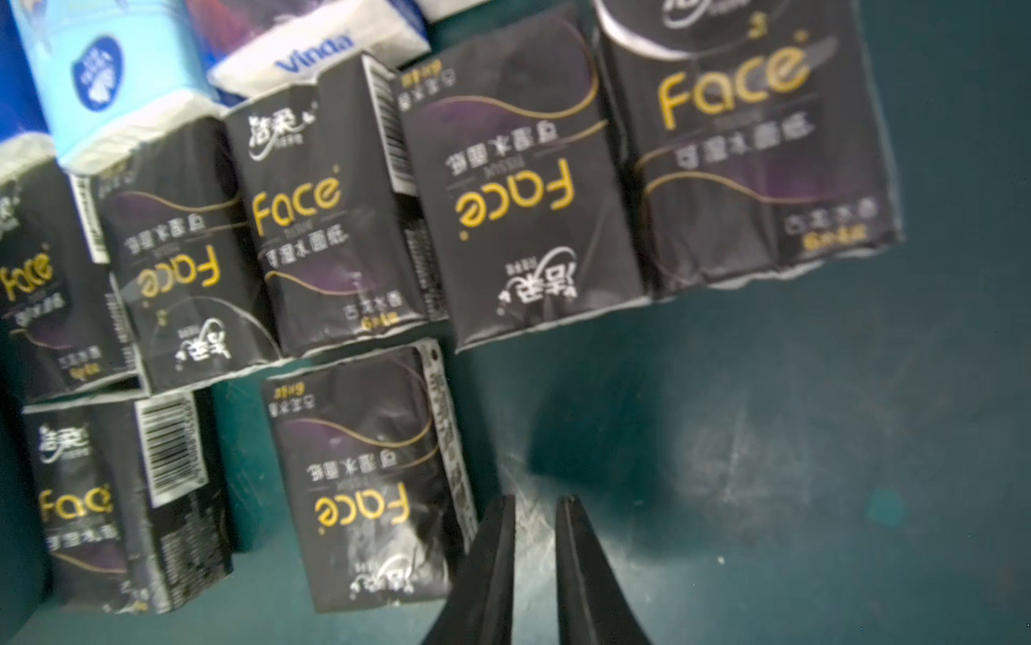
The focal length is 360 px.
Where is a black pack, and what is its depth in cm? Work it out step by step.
Pixel: (502, 115)
Endpoints: (422, 200), (610, 152)
Size in the image = √((610 − 422)² + (200 − 152)²) = 194 px
Physical size ≈ 4.4 cm
Depth = focal length × physical size / size in the image = 360 × 4.4 / 194 = 8.2 cm
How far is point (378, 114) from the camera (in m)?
0.086
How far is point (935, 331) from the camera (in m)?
0.089
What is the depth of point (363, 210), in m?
0.087
